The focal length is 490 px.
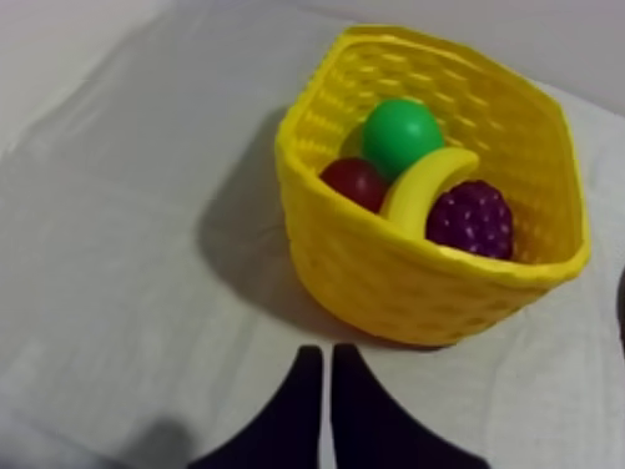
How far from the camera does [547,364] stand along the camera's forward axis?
277 millimetres

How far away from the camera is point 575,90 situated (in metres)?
0.56

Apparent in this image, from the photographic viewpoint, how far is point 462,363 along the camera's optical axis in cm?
27.6

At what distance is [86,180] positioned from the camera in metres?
0.36

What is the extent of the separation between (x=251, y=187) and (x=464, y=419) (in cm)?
22.3

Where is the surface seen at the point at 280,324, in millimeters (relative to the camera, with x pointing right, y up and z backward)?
(-20, -55, -288)

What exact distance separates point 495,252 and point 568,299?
0.08 meters

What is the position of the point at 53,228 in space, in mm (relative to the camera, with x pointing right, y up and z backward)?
(-193, 5, -324)

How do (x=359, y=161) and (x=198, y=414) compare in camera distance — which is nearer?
(x=198, y=414)

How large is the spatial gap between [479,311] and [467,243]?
0.06 meters

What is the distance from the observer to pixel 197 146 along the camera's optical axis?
0.39 metres

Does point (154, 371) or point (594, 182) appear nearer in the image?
point (154, 371)

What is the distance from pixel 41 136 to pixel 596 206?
51.1 centimetres

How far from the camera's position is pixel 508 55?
0.57 m

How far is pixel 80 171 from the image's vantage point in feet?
1.20

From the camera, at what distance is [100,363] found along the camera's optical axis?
261 mm

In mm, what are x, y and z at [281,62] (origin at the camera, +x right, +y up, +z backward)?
(-33, 180, -484)

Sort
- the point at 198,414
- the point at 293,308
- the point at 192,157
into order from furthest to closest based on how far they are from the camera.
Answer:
the point at 192,157 → the point at 293,308 → the point at 198,414

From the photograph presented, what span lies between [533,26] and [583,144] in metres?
0.20

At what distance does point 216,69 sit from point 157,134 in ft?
0.38

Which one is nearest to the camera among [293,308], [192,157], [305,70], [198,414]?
[198,414]

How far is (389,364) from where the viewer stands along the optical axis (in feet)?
0.90

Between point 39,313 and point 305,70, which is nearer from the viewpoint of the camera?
point 39,313
